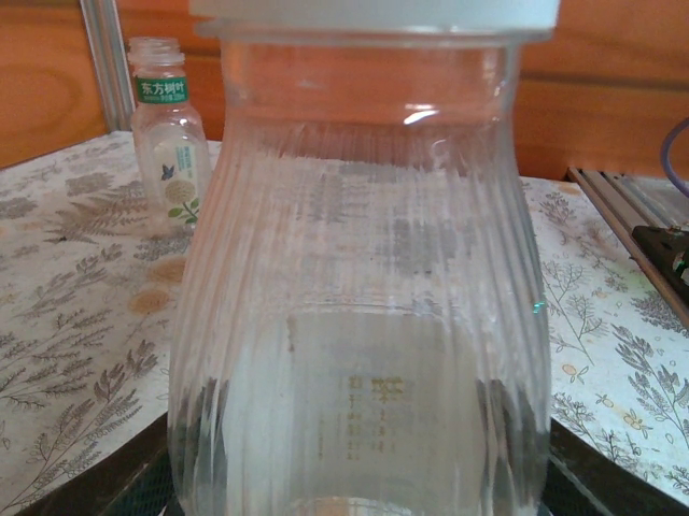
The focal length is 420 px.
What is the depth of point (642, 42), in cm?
52.4
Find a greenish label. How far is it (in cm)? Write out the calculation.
Position in the image: (163, 90)
Opposite edges: (137, 90), (187, 90)
Size in pixels = 187 - 137 = 50 px
Actual size ≈ 3.8 cm
Depth = focal length · actual size / size in pixels = 420 · 3.8 / 50 = 31.9 cm
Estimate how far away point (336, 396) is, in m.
0.07
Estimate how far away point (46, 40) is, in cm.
58.2
